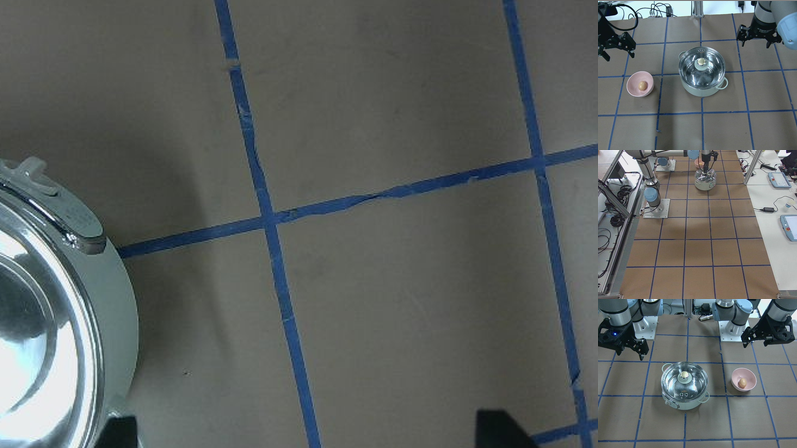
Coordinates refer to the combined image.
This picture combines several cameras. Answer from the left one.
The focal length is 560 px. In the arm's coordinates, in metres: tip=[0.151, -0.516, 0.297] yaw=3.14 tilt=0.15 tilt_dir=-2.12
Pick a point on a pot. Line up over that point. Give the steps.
Pot: pixel (110, 319)
Where the gripper would land: (250, 301)
Offset right in the image ≈ -0.094 m
Offset up in the image ≈ 0.003 m
Image right, in the arm's axes = (cos(yaw), sin(yaw)) = (cos(3.14), sin(3.14)) = (-1.000, 0.002)
Image up, in the arm's axes = (-sin(yaw), cos(yaw)) = (-0.002, -1.000)
Move = offset right * image right + offset up * image up = -0.094 * (-1.000, 0.002) + 0.003 * (-0.002, -1.000) = (0.094, -0.003) m
Goal = tip + move = (0.151, -0.516) + (0.094, -0.003) = (0.245, -0.519) m
Distance to move = sqrt(0.094^2 + (-0.003)^2) = 0.094 m
Lined up to begin with (within 0.02 m)? 0.094 >= 0.02, so no
